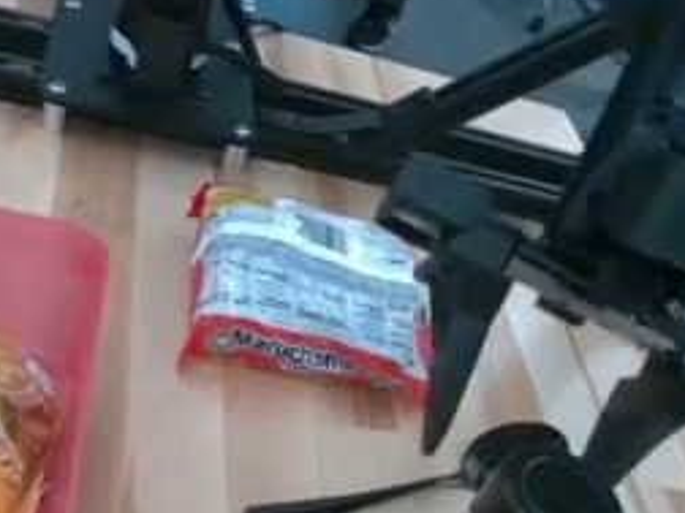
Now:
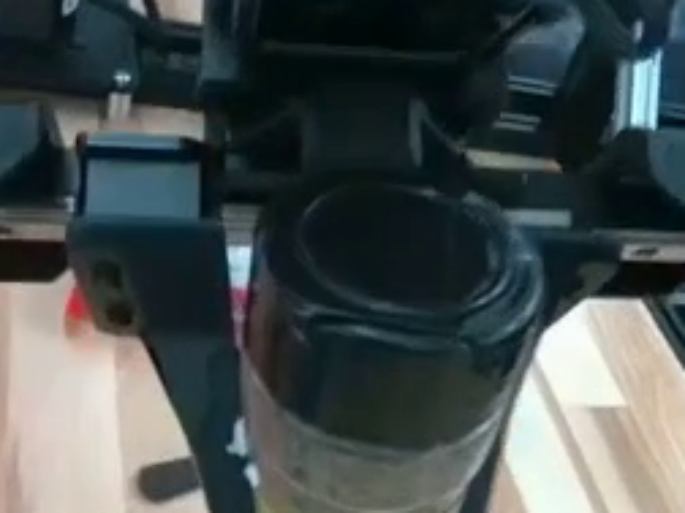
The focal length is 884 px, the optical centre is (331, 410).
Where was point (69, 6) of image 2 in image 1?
[198, 61]
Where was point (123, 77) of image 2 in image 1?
[243, 131]
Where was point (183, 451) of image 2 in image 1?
[285, 494]
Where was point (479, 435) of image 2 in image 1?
moved
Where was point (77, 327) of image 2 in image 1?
[192, 366]
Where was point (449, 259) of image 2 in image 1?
moved
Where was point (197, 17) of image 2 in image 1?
[307, 78]
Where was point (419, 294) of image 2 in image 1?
moved
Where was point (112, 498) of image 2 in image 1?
out of view
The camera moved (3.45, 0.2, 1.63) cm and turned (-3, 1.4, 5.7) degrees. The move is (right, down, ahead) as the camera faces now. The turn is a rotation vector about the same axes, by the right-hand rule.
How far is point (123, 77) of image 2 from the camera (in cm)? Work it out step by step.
In image 1: (243, 131)
Lens distortion: small
Without the rotation = (243, 131) rotated by (3, -1.4, -5.7) degrees = (189, 90)
Parallax in x = 189 - 123 = 66 px
Pixels from centre = 189 - 331 = -142 px
Depth = (focal length * move right - pixels from centre * move ahead) / parallax = (884 * 3.45 - (-142) * 1.63) / 66 = (3049.8 - (-231.46)) / 66 = 3281.26 / 66 = 49.7 cm
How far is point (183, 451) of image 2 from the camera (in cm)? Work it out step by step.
In image 1: (285, 494)
Lens distortion: small
Without the rotation = (285, 494) rotated by (3, -1.4, -5.7) degrees = (270, 453)
Parallax in x = 270 - 183 = 87 px
Pixels from centre = 270 - 331 = -61 px
Depth = (focal length * move right - pixels from centre * move ahead) / parallax = (884 * 3.45 - (-61) * 1.63) / 87 = (3049.8 - (-99.43)) / 87 = 3149.23 / 87 = 36.2 cm
